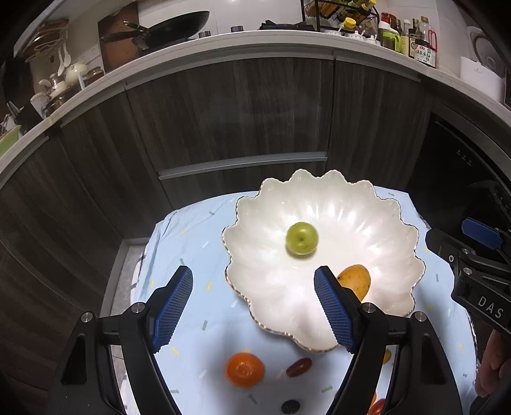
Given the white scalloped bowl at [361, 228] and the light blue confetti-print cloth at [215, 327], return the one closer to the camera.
light blue confetti-print cloth
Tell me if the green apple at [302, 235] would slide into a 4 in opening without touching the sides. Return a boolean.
True
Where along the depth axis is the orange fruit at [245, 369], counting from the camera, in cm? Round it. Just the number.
16
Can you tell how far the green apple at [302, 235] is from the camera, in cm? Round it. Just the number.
27
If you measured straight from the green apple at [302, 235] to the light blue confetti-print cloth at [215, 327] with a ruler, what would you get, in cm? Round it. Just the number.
18
